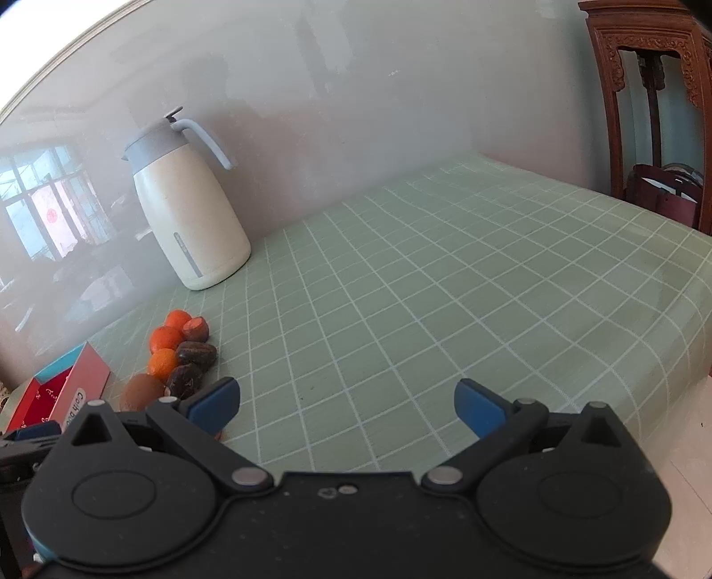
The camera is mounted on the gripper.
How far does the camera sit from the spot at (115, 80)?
about 36.3 cm
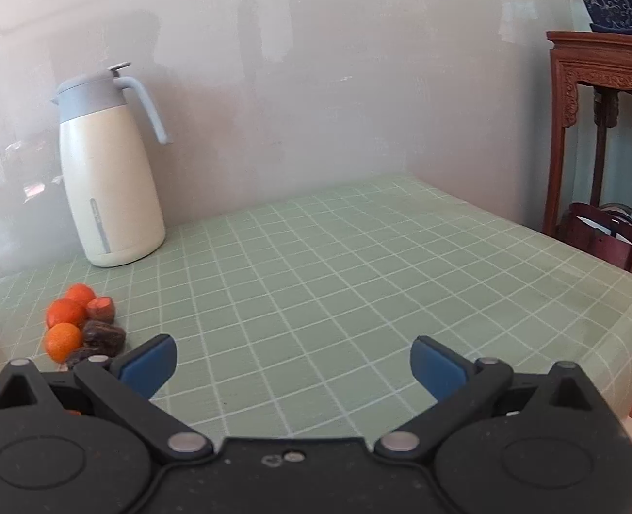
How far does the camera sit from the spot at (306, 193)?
about 61.4 cm
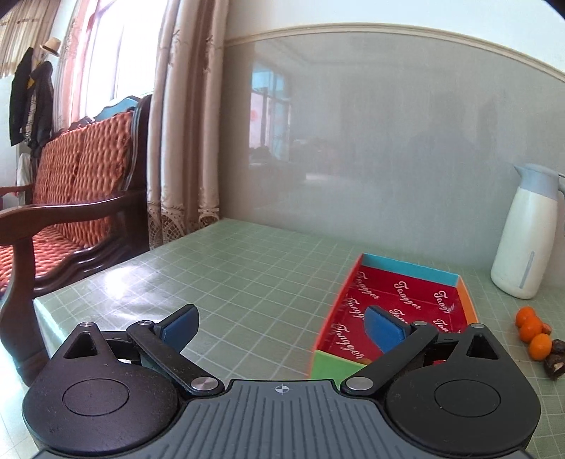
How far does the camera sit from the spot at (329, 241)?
about 58.1 cm
